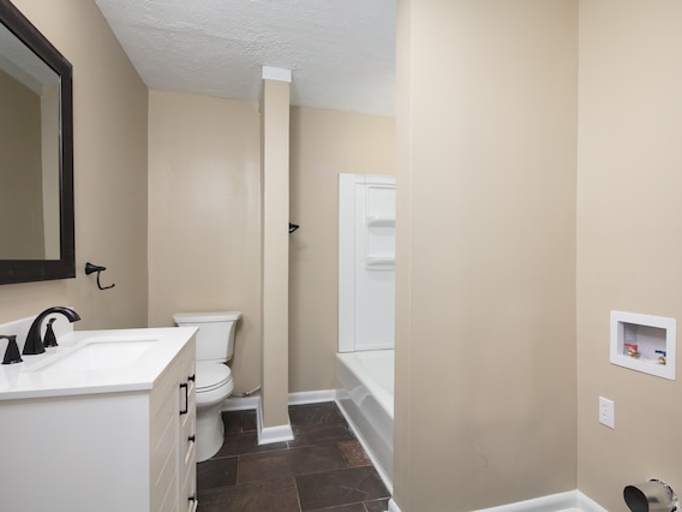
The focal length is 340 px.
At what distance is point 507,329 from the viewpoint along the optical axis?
147 cm

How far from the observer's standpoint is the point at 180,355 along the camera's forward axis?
1240mm

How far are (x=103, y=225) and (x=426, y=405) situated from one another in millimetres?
1815

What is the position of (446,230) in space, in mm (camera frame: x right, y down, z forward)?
(439, -108, 1394)

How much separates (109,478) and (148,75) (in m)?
2.51

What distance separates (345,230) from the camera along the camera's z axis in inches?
116

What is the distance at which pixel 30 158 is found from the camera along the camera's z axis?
1.20 metres

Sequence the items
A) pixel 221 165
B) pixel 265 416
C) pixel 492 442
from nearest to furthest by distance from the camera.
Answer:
pixel 492 442 → pixel 265 416 → pixel 221 165

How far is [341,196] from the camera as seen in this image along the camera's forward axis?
2920 mm

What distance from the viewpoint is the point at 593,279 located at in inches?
57.9

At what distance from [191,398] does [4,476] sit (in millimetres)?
698

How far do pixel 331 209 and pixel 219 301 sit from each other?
1195 millimetres

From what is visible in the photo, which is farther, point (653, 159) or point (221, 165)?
point (221, 165)

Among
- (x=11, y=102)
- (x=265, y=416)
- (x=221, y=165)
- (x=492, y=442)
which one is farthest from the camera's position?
(x=221, y=165)

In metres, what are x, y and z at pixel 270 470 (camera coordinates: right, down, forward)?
(-0.40, 1.24, 1.95)

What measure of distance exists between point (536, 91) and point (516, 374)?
4.14ft

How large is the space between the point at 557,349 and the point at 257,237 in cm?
221

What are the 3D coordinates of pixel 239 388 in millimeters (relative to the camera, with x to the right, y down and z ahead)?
(-825, 1083, 2769)

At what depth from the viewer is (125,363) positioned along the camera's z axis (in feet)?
4.13

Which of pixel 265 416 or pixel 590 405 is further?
pixel 265 416

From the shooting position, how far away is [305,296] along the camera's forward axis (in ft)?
9.42

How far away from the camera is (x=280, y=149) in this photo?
90.0 inches

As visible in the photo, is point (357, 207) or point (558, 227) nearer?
point (558, 227)
